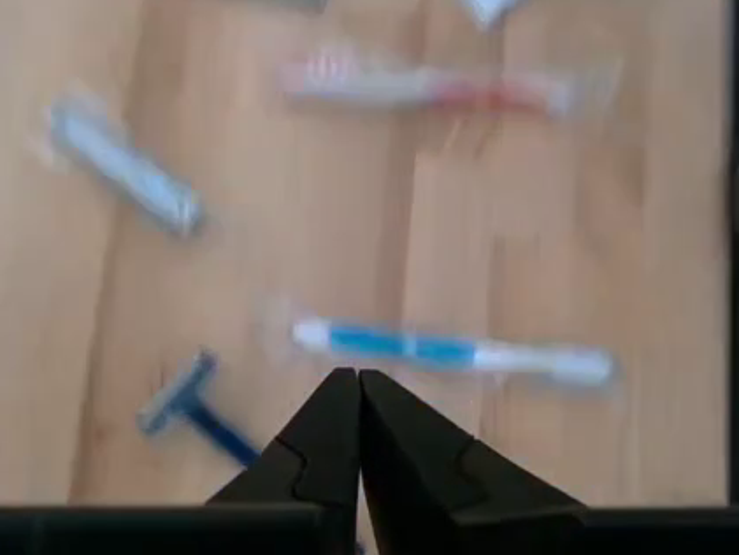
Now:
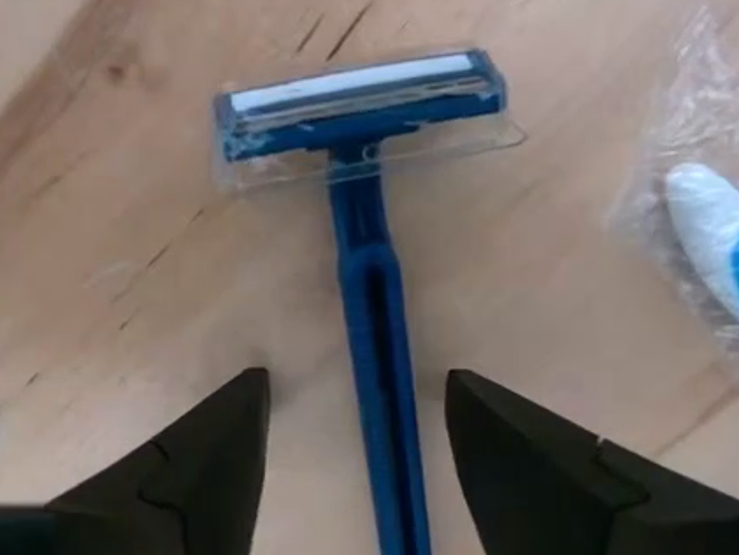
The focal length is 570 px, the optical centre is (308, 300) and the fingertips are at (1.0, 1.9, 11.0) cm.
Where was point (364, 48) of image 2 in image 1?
[171, 365]
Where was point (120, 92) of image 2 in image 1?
[103, 438]
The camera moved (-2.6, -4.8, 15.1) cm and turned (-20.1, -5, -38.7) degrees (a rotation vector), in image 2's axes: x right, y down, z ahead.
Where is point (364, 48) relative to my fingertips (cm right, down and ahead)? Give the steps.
In image 1: (171, 365)
Lens distortion: small
With the camera's turn undone = (171, 365) rotated by (20.1, 5, 38.7) degrees = (271, 90)
Disparity in x = 271 − 364 = -93 px
Pixels from centre = 271 − 308 = -37 px
Depth = (focal length × move right − pixels from centre × move ahead) ÷ disparity = (570 × (-2.6) − (-37) × 15.1) ÷ (-93) = (-1482 − (-558.7)) ÷ (-93) = -923.3 ÷ (-93) = 9.9 cm
Right of the camera = (x − centre x) × depth ÷ focal length = (364 − 308) × 9.9 ÷ 570 = 1.0 cm
Down from the camera = (y − centre y) × depth ÷ focal length = (48 − 300) × 9.9 ÷ 570 = -4.4 cm
Offset = (right, down, depth) − fingertips = (1.0, -4.4, 9.9) − (1.0, 1.9, 11.0) = (0.0, -6.3, -1.1) cm
Is that point where the fingertips would close? no
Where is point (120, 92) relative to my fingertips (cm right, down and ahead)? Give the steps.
In image 1: (103, 438)
Lens distortion: small
With the camera's turn undone = (103, 438) rotated by (20.1, 5, 38.7) degrees = (176, 108)
Disparity in x = 176 − 120 = 56 px
Pixels from centre = 176 − 308 = -132 px
Depth = (focal length × move right − pixels from centre × move ahead) ÷ disparity = (570 × (-2.6) − (-132) × 15.1) ÷ 56 = (-1482 − (-1993.2)) ÷ 56 = 511.2 ÷ 56 = 9.1 cm
Right of the camera = (x − centre x) × depth ÷ focal length = (120 − 308) × 9.1 ÷ 570 = -3.0 cm
Down from the camera = (y − centre y) × depth ÷ focal length = (92 − 300) × 9.1 ÷ 570 = -3.3 cm
Offset = (right, down, depth) − fingertips = (-3.0, -3.3, 9.1) − (1.0, 1.9, 11.0) = (-4.0, -5.2, -1.9) cm
Is that point where the fingertips would close? no
